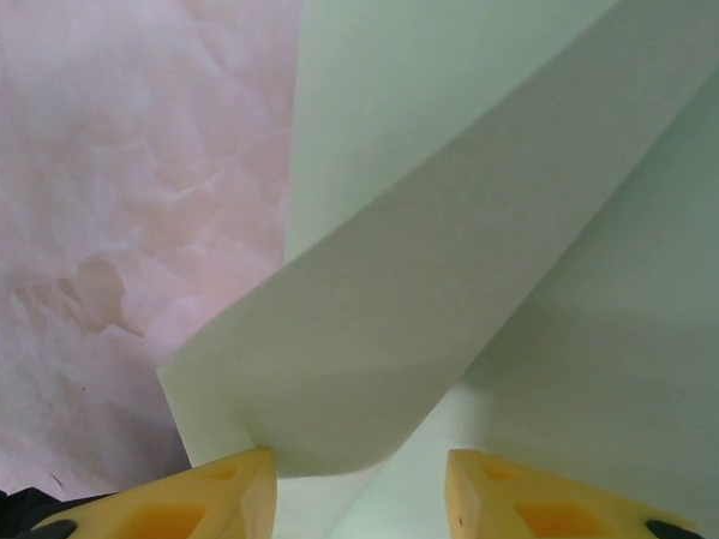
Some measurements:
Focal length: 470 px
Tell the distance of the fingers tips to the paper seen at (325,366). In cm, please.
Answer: 2.2 cm
